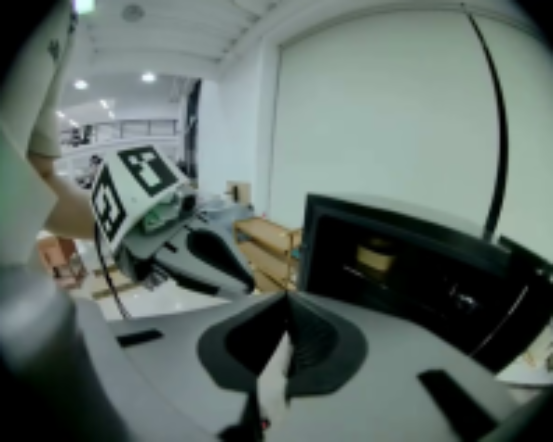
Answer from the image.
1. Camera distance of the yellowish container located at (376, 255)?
30.4 cm
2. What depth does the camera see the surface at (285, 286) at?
90.4 cm
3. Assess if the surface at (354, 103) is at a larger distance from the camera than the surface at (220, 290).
Yes
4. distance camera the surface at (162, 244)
11.2 cm
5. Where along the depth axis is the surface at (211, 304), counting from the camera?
118.5 cm
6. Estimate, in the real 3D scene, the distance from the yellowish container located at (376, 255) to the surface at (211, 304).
143.9 cm
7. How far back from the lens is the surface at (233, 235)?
132.4 cm
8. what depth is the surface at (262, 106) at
116.5 cm
